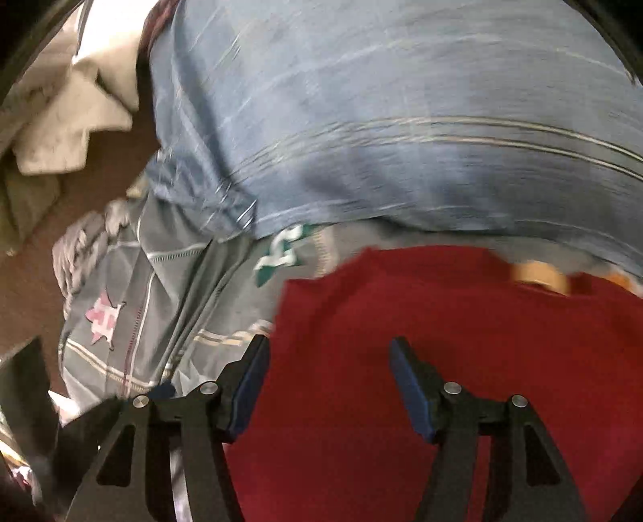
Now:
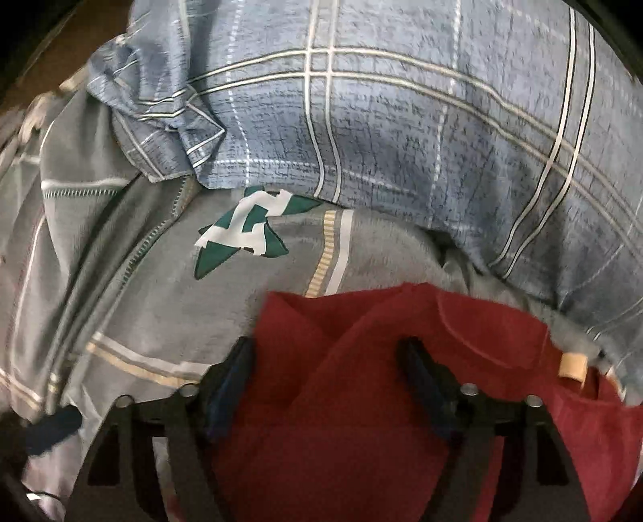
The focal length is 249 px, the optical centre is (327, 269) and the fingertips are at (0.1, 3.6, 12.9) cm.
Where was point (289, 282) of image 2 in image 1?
[306, 275]
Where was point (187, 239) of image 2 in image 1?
[251, 268]
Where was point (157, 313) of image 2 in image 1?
[237, 311]
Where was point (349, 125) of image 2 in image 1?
[333, 176]
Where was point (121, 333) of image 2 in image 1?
[215, 327]
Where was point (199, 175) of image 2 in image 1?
[250, 231]
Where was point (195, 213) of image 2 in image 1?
[253, 254]
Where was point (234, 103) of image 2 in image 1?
[254, 185]
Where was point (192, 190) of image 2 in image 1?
[248, 241]
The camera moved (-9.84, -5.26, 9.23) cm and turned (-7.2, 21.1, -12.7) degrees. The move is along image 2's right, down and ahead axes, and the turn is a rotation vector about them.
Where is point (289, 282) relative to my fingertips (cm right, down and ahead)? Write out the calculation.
Same point in image 1: (306, 275)
Lens distortion: small
Without the rotation = (306, 275) rotated by (7.2, -21.1, 12.7) degrees = (209, 226)
Parallax in x = 209 - 289 = -80 px
Pixels from centre = 209 - 327 = -118 px
Depth = (focal length × move right - pixels from centre × move ahead) / parallax = (249 × (-9.84) - (-118) × 9.23) / (-80) = (-2450.16 - (-1089.14)) / (-80) = -1361.02 / (-80) = 17.0 cm
Right of the camera = (x - centre x) × depth / focal length = (289 - 327) × 17.0 / 249 = -2.6 cm
Down from the camera = (y - centre y) × depth / focal length = (282 - 269) × 17.0 / 249 = 0.9 cm
Offset = (right, down, depth) - fingertips = (-2.6, 0.9, 17.0) - (0.1, 3.6, 12.9) = (-2.7, -2.7, 4.1) cm
Would closing now pinch that exact spot? no
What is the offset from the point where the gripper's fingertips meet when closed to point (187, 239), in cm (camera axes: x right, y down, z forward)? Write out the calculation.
Same point in image 1: (251, 268)
Lens distortion: too large to triangulate
Depth ≈ 18.9 cm
Right of the camera ≈ -12.0 cm
Down from the camera ≈ -2.6 cm
Offset = (right, down, depth) - fingertips = (-12.0, -2.6, 18.9) - (0.1, 3.6, 12.9) = (-12.1, -6.2, 6.0) cm
Would closing now pinch that exact spot? no
